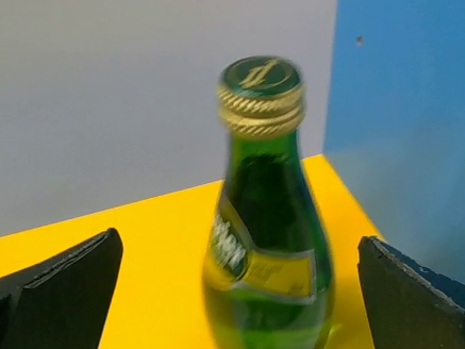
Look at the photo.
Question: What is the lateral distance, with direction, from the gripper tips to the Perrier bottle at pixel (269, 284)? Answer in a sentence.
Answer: To line the gripper up with the Perrier bottle at pixel (269, 284), it needs to move 1.2 cm right.

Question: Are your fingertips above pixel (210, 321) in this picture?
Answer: Yes.

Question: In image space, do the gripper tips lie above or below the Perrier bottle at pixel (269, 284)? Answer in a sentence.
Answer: In the camera image, the gripper tips are above the Perrier bottle at pixel (269, 284).

